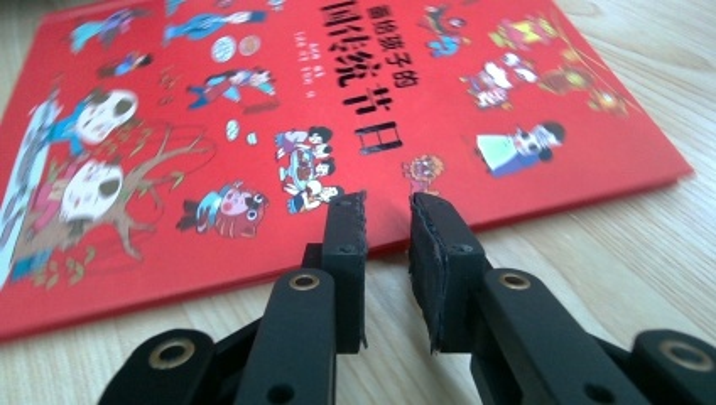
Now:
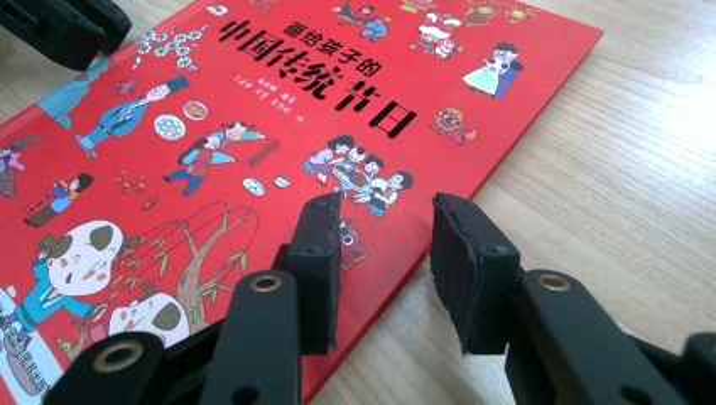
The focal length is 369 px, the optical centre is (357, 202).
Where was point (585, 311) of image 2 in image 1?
on the gripper
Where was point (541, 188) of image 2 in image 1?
out of view
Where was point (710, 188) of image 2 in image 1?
out of view
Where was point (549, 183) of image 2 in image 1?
out of view
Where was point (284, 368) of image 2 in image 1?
on the gripper
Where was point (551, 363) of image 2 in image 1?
on the gripper
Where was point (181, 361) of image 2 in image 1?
on the gripper
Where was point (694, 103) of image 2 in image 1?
out of view
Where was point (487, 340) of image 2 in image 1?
on the gripper
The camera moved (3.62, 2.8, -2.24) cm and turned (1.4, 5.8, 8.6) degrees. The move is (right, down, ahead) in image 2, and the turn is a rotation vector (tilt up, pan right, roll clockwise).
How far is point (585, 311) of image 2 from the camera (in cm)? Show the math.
Same point in image 1: it moves with the camera, so can't triangulate
Depth by eye ≈ 5.9 cm
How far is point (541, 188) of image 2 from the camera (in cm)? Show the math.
Same point in image 1: out of view, so can't triangulate
Depth by eye ≈ 13.0 cm
